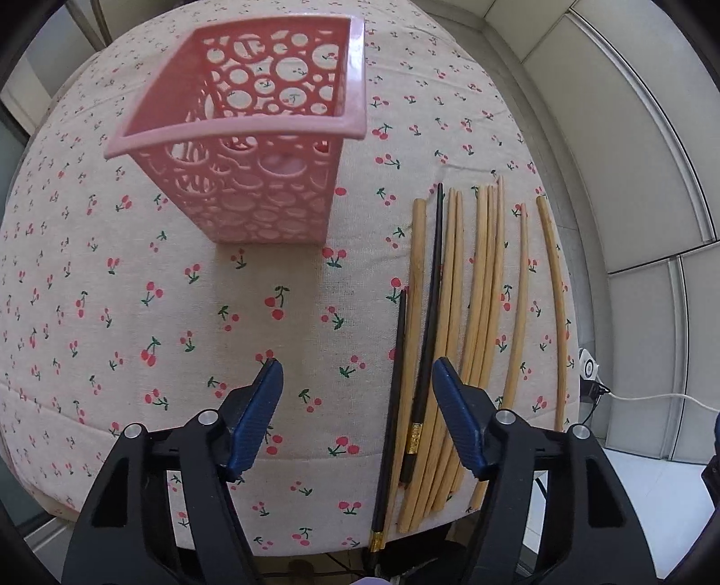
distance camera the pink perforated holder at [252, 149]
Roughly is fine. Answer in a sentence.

That's 66 mm.

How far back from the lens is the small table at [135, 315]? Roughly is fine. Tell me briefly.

Somewhere near 128 mm.

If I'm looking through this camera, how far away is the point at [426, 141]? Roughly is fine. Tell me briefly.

Roughly 185 mm.

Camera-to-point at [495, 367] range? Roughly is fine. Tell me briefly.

167 mm, roughly.

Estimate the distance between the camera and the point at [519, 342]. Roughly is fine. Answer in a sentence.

The camera is 170 mm from the point at [519, 342].

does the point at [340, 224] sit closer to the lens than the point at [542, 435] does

No

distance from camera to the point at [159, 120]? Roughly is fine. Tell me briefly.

Around 62 mm.

